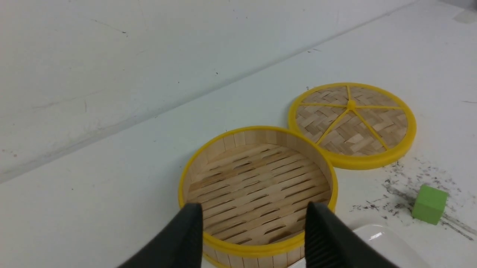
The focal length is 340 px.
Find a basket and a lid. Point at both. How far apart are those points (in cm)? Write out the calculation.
Basket: pixel (259, 171), depth: about 53.7 cm
Lid: pixel (353, 118), depth: about 59.1 cm
Offset across the image: about 19.0 cm
Depth offset = 59.1 - 53.7 = 5.4 cm
Straight-line distance = sqrt(offset across the image^2 + depth offset^2) = sqrt(19.0^2 + 5.4^2) = 19.8 cm
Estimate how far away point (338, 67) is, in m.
0.765
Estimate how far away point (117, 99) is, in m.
0.653
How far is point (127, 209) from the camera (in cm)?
54.2
